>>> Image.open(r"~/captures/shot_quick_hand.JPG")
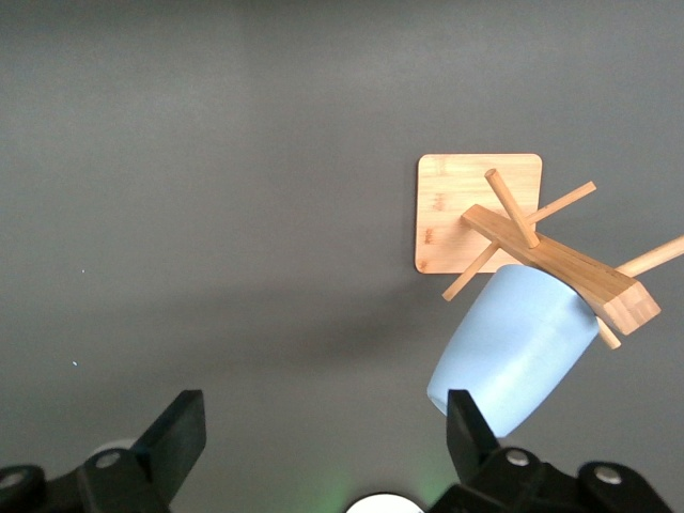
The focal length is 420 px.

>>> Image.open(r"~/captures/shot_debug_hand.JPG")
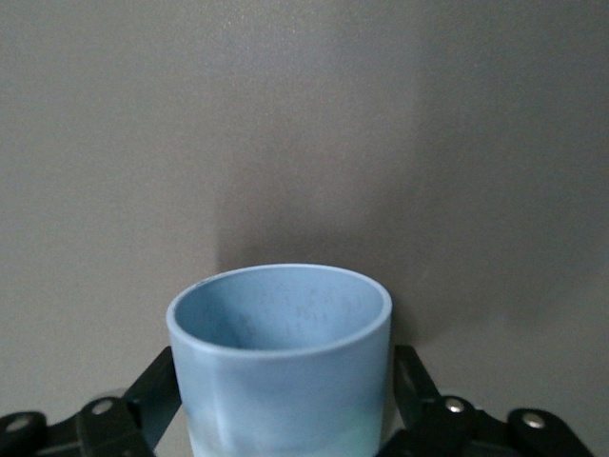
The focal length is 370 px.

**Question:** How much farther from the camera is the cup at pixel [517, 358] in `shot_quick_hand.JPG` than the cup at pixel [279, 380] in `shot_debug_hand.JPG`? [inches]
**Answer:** 5.8 inches

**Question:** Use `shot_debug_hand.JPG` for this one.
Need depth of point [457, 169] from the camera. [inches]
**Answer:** ~6.2 inches

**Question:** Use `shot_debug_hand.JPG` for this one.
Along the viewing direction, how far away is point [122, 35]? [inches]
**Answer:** ~6.8 inches

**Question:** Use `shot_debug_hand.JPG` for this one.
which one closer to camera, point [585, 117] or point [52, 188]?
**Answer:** point [585, 117]

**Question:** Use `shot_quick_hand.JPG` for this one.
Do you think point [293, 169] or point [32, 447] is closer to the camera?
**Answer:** point [293, 169]

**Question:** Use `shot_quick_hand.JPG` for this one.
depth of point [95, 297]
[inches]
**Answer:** ~23.8 inches

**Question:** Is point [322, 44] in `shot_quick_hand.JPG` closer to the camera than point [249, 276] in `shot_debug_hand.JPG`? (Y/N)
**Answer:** N

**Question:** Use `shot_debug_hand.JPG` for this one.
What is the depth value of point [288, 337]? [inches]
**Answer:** ~6.5 inches

